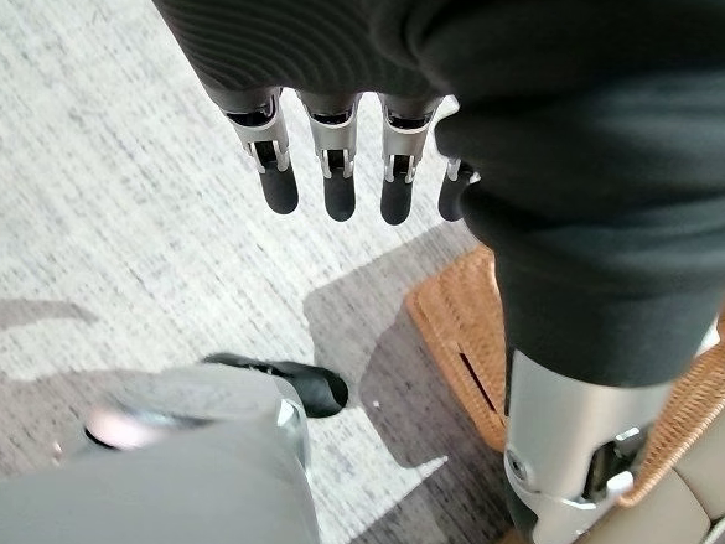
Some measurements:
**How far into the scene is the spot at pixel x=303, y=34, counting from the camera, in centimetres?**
~7.7 cm

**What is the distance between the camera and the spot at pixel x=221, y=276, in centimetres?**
~51.4 cm

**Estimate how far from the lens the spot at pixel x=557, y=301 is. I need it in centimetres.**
~6.2 cm

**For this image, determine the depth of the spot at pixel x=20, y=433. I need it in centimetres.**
~43.0 cm

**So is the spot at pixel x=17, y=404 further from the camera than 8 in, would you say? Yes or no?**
Yes

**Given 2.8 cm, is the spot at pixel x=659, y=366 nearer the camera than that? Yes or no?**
No

